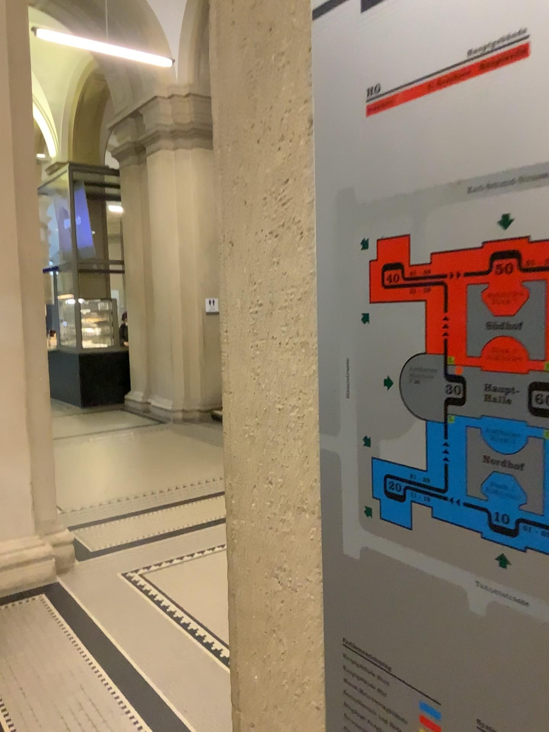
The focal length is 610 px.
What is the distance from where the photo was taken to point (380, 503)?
21.3 inches

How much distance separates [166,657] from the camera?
9.32 ft

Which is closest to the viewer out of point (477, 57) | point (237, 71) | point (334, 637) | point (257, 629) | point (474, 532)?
point (477, 57)

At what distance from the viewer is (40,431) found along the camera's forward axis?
12.4 ft

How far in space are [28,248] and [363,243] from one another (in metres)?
3.54

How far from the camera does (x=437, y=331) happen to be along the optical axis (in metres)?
0.48

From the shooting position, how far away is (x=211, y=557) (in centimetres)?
391

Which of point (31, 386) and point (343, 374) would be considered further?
point (31, 386)

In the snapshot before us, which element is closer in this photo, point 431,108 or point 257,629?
point 431,108

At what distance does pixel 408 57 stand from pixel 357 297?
197 millimetres

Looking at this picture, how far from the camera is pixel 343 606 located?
59cm

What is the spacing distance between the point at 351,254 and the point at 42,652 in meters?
3.03

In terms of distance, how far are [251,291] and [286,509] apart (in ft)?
0.81

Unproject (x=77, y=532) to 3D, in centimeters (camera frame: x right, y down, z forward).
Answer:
(-140, 124, 436)

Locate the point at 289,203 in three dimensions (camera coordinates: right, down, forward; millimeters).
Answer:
(16, -161, 633)

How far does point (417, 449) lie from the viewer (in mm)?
509

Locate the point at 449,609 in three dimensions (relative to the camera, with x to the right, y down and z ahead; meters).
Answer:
(0.14, 0.20, 0.49)

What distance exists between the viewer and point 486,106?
1.41 feet

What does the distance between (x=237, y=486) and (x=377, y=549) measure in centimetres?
24

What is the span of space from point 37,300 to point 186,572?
6.19ft

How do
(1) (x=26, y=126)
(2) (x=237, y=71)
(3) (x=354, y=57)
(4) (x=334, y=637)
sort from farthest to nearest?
(1) (x=26, y=126) → (2) (x=237, y=71) → (4) (x=334, y=637) → (3) (x=354, y=57)

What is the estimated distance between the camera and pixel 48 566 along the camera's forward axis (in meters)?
3.71

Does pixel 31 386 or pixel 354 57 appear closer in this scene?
pixel 354 57
